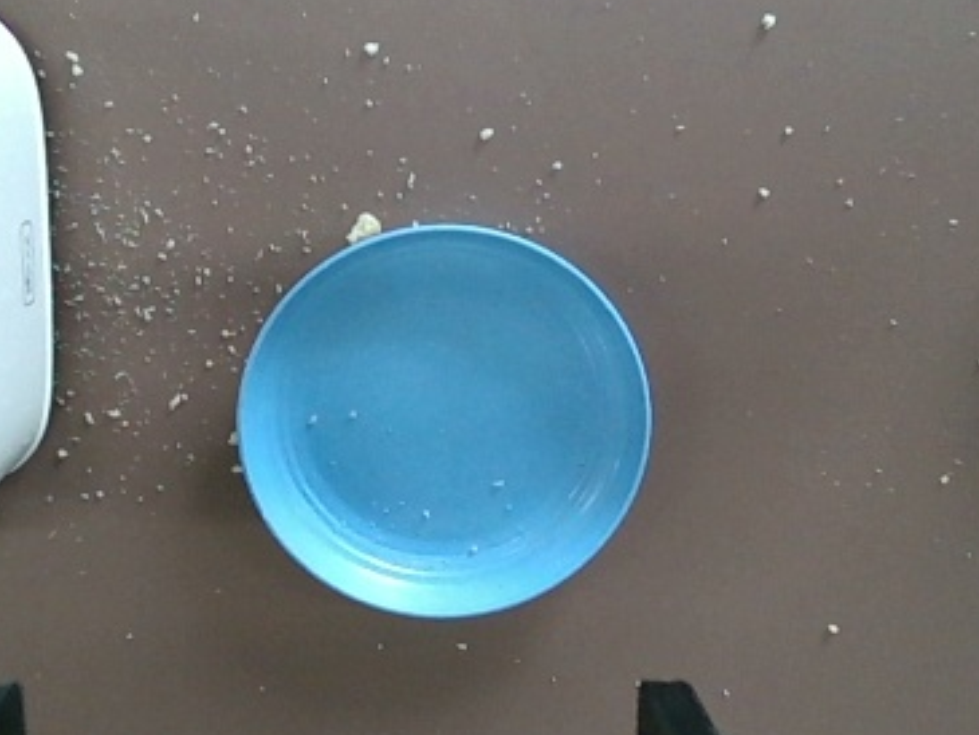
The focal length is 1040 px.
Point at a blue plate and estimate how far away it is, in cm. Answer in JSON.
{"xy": [449, 419], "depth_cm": 51.7}
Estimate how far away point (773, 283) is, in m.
0.509
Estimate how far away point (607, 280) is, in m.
0.507
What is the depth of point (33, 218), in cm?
46.6
